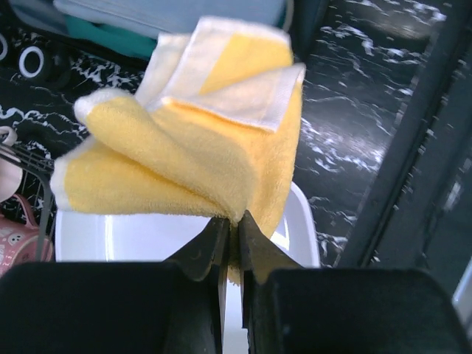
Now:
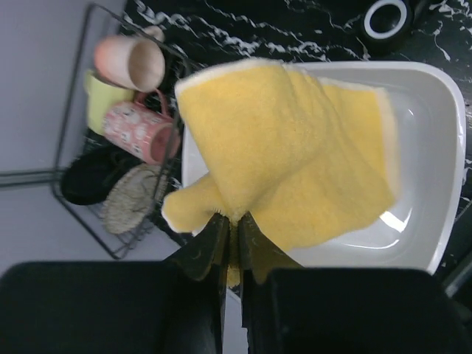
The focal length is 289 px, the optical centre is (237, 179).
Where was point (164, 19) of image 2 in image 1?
[17, 114]
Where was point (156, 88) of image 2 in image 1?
[16, 194]
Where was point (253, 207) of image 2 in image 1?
moved
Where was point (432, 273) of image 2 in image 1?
on the gripper
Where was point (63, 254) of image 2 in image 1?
out of view
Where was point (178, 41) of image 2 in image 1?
[36, 137]
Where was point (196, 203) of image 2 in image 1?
moved
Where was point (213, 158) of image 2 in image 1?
moved
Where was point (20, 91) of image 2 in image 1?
out of view
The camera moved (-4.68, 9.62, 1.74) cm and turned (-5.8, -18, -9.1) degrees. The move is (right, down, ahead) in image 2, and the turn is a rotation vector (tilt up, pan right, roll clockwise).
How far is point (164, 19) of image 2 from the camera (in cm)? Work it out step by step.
Match in image 1: (17, 114)
Lens distortion: small
Corrected for the turn = (17, 114) rotated by (5.8, 18, 9.1) degrees = (144, 72)
Disparity in y = 72 - 19 = 53 px
Pixels from centre = 72 - 179 = -107 px
Depth = (focal length * move down - pixels from centre * move ahead) / disparity = (289 * 9.62 - (-107) * 1.74) / 53 = (2780.18 - (-186.18)) / 53 = 2966.36 / 53 = 56.0 cm
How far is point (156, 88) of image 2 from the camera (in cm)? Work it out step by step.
Match in image 1: (16, 194)
Lens distortion: small
Corrected for the turn = (16, 194) rotated by (5.8, 18, 9.1) degrees = (137, 141)
Disparity in y = 141 - 88 = 53 px
Pixels from centre = 141 - 179 = -38 px
Depth = (focal length * move down - pixels from centre * move ahead) / disparity = (289 * 9.62 - (-38) * 1.74) / 53 = (2780.18 - (-66.12)) / 53 = 2846.3 / 53 = 53.7 cm
